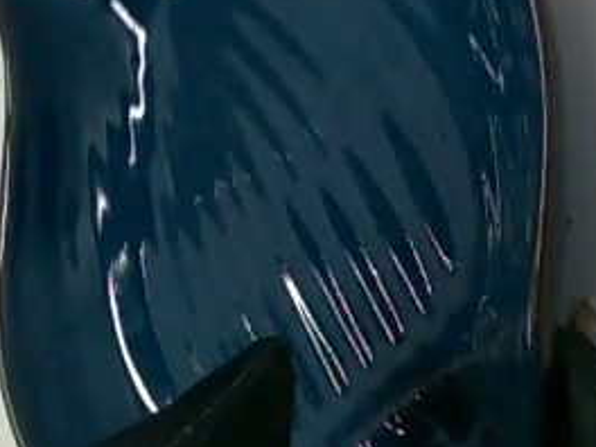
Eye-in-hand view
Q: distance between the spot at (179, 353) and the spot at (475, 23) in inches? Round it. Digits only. 4
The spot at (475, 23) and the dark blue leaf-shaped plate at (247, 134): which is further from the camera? dark blue leaf-shaped plate at (247, 134)
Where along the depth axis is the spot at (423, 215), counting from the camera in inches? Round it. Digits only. 6
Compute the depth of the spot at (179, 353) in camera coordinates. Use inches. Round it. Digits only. 7
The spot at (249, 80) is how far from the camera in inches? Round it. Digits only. 7
